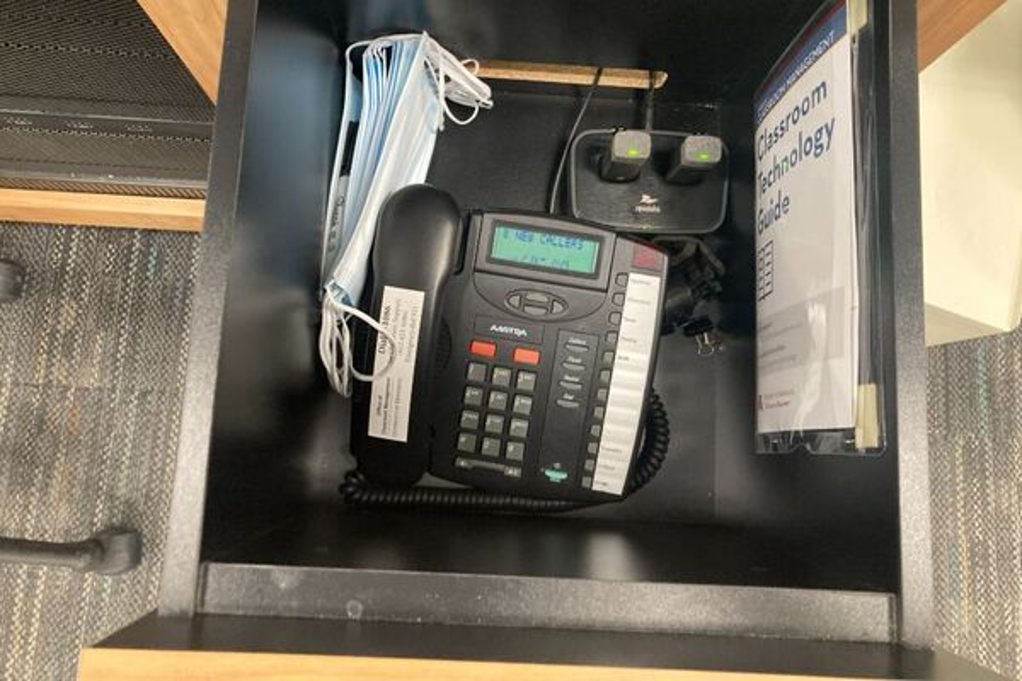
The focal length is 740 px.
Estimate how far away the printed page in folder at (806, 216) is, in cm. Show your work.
Edges: (809, 26), (814, 430)
True size parallel to the image plane ≈ 29.6 cm
Size in pixels = √((814 − 809)² + (430 − 26)²) = 404 px
Distance from the camera = focal length × true size ÷ size in pixels = 740 × 29.6 ÷ 404 = 54.2 cm
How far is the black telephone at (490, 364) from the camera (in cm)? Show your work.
Edges: (525, 212), (489, 491)
True size parallel to the image plane ≈ 24.3 cm
Size in pixels = √((525 − 489)² + (491 − 212)²) = 281 px
Distance from the camera = focal length × true size ÷ size in pixels = 740 × 24.3 ÷ 281 = 64.0 cm
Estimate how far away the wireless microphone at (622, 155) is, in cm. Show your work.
Edges: (626, 129), (626, 182)
True size parallel to the image plane ≈ 4.9 cm
Size in pixels = 182 − 129 = 53 px
Distance from the camera = focal length × true size ÷ size in pixels = 740 × 4.9 ÷ 53 = 68.4 cm
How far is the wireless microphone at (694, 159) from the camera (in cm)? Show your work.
Edges: (670, 159), (722, 159)
True size parallel to the image plane ≈ 4.8 cm
Size in pixels = 722 − 670 = 52 px
Distance from the camera = focal length × true size ÷ size in pixels = 740 × 4.8 ÷ 52 = 68.3 cm
